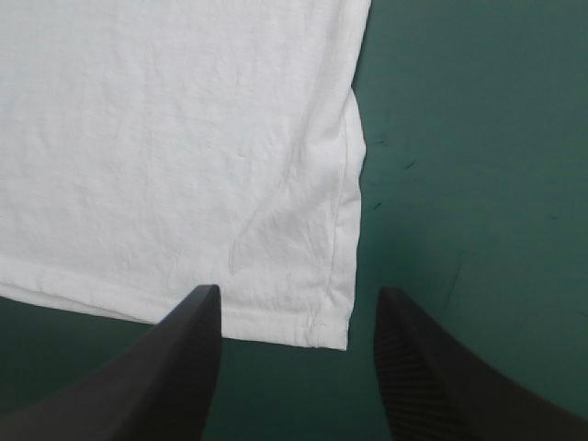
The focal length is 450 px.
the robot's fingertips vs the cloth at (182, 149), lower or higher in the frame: lower
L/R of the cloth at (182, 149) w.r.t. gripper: left
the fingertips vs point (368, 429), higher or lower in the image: higher
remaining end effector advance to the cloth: 20.0 cm
